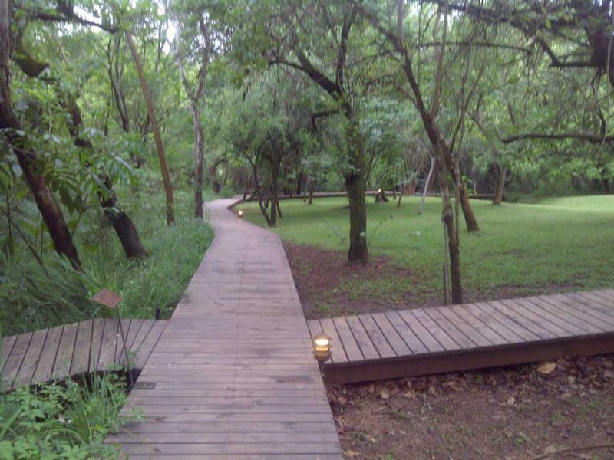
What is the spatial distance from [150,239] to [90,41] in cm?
472

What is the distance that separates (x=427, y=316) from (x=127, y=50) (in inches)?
427

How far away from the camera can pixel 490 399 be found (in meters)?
4.47

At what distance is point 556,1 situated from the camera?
668cm

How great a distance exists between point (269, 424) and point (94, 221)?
21.7 feet

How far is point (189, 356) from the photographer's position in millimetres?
4555

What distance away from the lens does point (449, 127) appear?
6891 mm

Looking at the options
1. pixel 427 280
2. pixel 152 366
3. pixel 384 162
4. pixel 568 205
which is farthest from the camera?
pixel 568 205

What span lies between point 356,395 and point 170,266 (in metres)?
4.33

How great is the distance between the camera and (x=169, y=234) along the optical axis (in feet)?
37.7

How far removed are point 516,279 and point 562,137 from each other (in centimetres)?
361

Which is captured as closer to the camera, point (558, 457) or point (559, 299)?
point (558, 457)

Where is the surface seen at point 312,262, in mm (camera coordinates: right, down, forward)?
(119, 674, 11141)

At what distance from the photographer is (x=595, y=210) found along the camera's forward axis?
2091 cm

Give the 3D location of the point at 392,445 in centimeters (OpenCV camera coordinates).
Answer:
(60, 151, 378)

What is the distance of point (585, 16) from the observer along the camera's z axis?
655cm

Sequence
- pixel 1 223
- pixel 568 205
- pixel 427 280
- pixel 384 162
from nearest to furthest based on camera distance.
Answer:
1. pixel 1 223
2. pixel 427 280
3. pixel 384 162
4. pixel 568 205

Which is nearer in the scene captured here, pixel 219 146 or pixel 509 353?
pixel 509 353

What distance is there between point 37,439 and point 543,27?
22.9 feet

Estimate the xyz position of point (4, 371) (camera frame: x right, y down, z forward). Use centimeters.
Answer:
(-249, 117, 444)

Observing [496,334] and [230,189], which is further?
[230,189]

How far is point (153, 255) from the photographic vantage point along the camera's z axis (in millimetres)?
9000

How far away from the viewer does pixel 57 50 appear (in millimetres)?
10461
